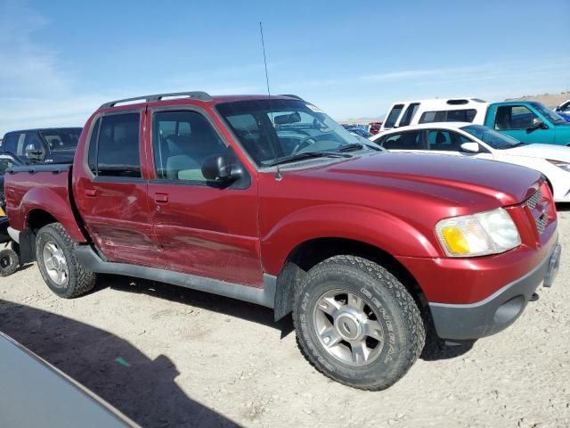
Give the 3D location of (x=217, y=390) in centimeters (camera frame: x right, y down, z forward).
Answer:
(-44, 116, 314)

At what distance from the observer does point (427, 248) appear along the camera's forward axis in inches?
101

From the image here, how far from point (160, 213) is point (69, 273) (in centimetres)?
172

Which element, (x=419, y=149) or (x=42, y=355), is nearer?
(x=42, y=355)

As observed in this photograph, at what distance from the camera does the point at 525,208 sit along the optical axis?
9.15 ft

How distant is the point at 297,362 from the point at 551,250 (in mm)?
1855

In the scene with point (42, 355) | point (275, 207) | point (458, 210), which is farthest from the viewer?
point (42, 355)

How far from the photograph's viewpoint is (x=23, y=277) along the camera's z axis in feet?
20.0

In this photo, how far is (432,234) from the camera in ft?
8.38

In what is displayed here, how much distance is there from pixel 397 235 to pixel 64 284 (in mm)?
3846

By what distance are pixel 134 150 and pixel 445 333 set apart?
9.46ft

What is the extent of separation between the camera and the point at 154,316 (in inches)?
173

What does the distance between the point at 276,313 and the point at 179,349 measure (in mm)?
969

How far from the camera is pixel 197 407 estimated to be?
2973mm

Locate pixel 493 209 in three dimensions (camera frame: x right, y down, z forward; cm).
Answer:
(116, -3, 263)

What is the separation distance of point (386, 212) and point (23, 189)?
4258mm

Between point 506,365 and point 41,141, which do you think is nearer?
point 506,365

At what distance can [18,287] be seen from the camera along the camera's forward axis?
5668 mm

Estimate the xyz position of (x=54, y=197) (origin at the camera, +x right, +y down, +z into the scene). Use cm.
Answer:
(-231, -17, 476)

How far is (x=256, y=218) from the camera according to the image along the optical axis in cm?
324

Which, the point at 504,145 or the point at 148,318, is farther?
the point at 504,145

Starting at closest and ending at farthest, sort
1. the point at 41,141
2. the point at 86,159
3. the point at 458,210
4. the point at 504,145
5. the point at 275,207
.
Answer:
the point at 458,210
the point at 275,207
the point at 86,159
the point at 504,145
the point at 41,141

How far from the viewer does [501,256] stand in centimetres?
257
